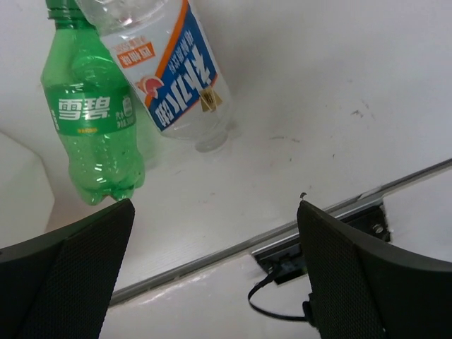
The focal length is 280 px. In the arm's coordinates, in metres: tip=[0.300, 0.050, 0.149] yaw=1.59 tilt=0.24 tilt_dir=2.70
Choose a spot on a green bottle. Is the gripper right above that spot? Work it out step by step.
Green bottle: at (87, 90)
Spot straight below the gripper: (207, 132)
Offset right in the image ~ -0.080 m
Offset up in the image ~ 0.033 m
Image right, in the arm's axes = (cos(yaw), sin(yaw)) = (cos(1.59), sin(1.59)) = (-0.019, 1.000)
Image up, in the arm's axes = (-sin(yaw), cos(yaw)) = (-1.000, -0.019)
Move = offset right * image right + offset up * image up = -0.080 * (-0.019, 1.000) + 0.033 * (-1.000, -0.019) = (-0.031, -0.081) m
Goal = tip + move = (0.300, 0.050) + (-0.031, -0.081) = (0.269, -0.031) m
Length of the move = sqrt((-0.031)**2 + (-0.081)**2) = 0.087 m
Lined up (within 0.02 m)? 0.087 >= 0.02, so no
